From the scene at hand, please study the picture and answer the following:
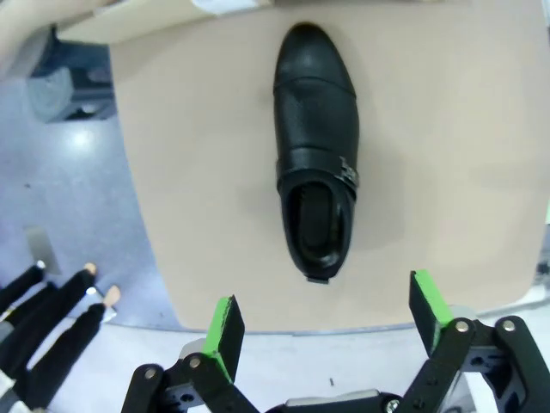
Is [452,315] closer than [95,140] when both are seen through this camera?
Yes

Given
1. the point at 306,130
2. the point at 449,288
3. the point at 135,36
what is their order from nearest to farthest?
the point at 306,130
the point at 135,36
the point at 449,288

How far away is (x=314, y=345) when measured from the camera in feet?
5.379

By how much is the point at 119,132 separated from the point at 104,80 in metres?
0.365

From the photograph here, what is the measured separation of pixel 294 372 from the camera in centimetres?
174.1

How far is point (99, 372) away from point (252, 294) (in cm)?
254.1

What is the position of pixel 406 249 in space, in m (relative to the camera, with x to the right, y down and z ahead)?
(0.172, 0.051, 0.392)

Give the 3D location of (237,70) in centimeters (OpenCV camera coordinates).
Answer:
(-4.6, -16.5, 33.7)

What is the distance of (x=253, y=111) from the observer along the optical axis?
352 mm

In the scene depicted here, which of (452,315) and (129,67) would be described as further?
(129,67)

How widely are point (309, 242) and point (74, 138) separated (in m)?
1.607

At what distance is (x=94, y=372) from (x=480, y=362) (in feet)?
9.698

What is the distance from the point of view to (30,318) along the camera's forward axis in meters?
1.149

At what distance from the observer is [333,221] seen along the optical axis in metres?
0.311

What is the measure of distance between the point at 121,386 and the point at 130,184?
1838 millimetres

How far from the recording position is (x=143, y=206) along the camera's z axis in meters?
0.416

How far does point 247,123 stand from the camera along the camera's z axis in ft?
1.176

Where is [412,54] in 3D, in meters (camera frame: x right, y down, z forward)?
(0.155, -0.180, 0.305)

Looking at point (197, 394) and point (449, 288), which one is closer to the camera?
point (197, 394)

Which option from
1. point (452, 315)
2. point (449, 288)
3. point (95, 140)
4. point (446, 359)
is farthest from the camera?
point (95, 140)

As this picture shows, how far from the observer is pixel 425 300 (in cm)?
10.9

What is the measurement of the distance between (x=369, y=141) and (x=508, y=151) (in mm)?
197

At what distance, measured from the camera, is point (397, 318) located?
0.433 m
